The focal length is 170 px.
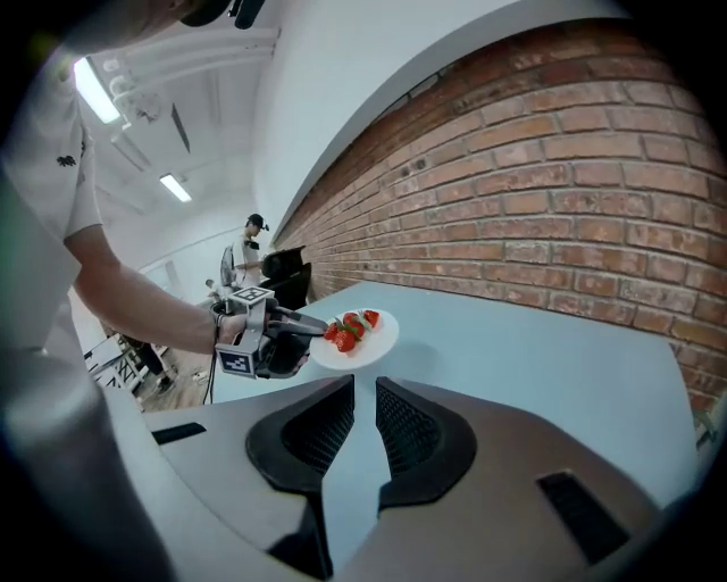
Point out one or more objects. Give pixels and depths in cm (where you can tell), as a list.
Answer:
- plate [361,337]: 29.4 cm
- person [251,248]

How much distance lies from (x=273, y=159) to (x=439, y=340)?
1.899 meters

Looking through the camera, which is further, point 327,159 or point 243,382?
point 327,159

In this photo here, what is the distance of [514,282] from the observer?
0.372m

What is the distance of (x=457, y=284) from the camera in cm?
52.5

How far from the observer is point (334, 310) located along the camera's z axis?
0.684 metres

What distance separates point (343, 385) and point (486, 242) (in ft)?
1.632

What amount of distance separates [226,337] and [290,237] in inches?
90.67

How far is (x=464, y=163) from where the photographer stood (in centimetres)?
35.9

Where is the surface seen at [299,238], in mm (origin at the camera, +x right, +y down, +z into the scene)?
(-753, -609, 1830)

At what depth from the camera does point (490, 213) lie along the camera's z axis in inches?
14.32

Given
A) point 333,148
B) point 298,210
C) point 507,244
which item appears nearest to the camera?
point 507,244

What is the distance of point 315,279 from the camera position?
1.855 meters

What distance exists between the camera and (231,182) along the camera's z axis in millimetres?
2887

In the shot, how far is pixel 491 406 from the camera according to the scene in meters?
0.061

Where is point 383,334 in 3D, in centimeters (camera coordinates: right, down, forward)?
(3.0, 7.3, 28.4)

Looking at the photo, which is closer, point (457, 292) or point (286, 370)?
point (286, 370)

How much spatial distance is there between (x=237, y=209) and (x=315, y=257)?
3.608 m
